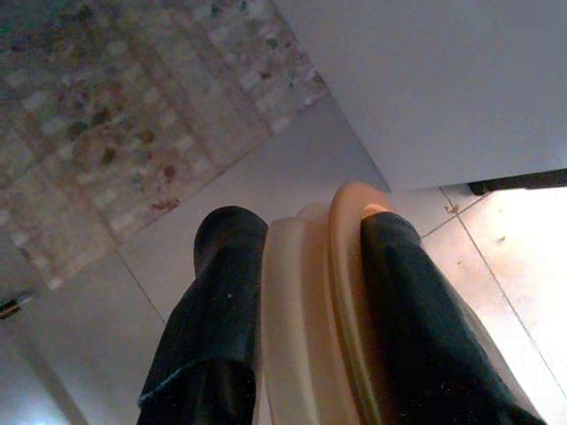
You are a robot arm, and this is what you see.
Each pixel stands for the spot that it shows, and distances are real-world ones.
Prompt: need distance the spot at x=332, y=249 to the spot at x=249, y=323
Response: 24 millimetres.

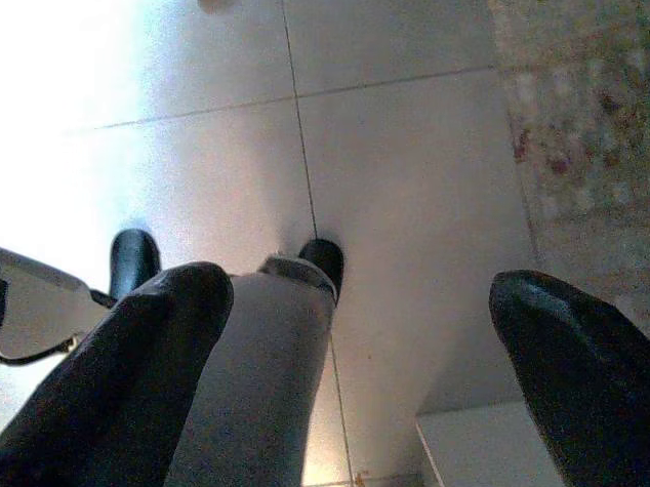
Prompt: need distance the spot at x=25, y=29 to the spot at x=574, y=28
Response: 820 millimetres.

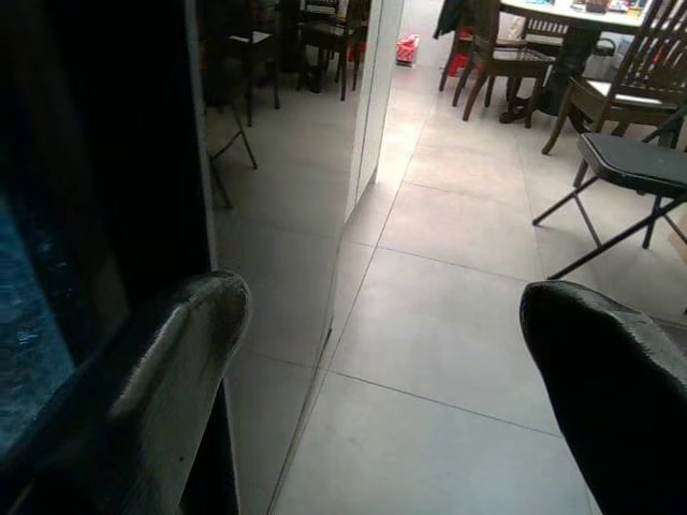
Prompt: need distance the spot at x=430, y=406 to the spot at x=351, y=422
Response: 189 millimetres.

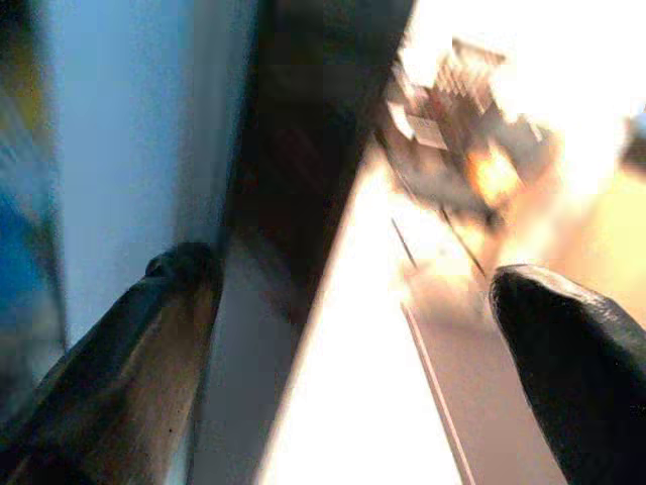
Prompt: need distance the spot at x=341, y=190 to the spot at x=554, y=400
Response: 57 millimetres.

